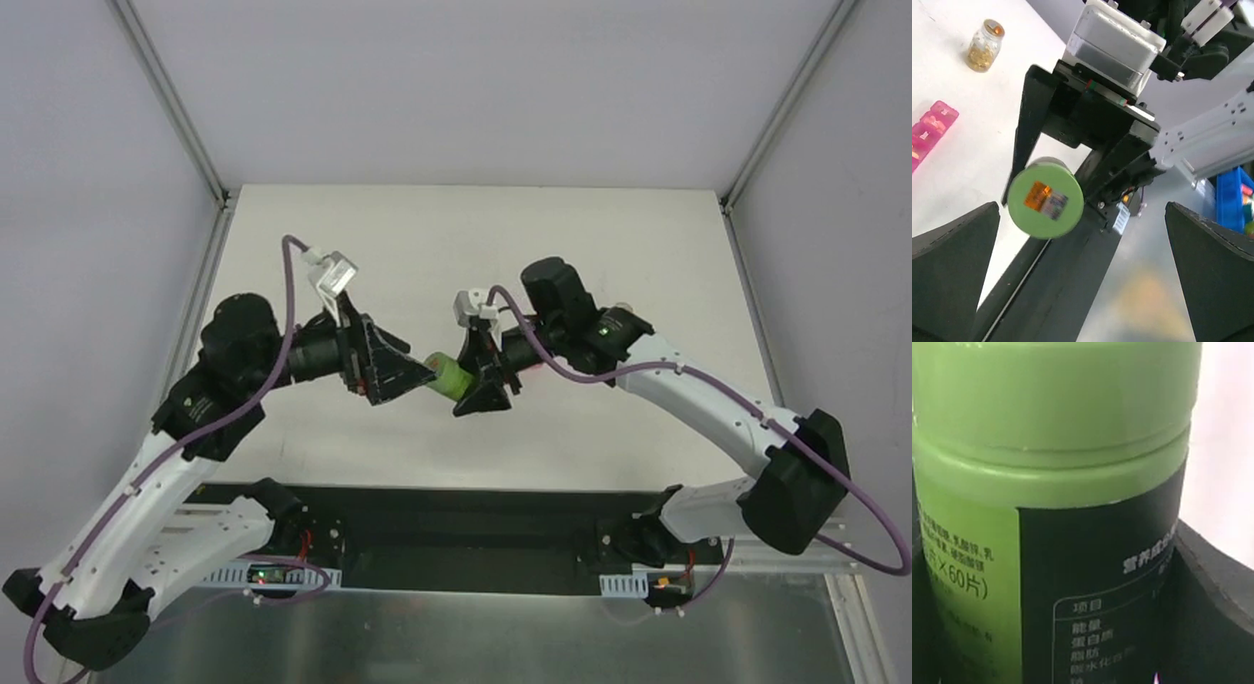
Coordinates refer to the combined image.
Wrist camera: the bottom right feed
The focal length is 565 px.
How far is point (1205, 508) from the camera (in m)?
0.363
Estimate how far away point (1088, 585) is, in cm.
9.2
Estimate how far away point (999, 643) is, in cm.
9.9
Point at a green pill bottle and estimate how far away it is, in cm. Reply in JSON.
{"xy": [1046, 491], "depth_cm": 8.2}
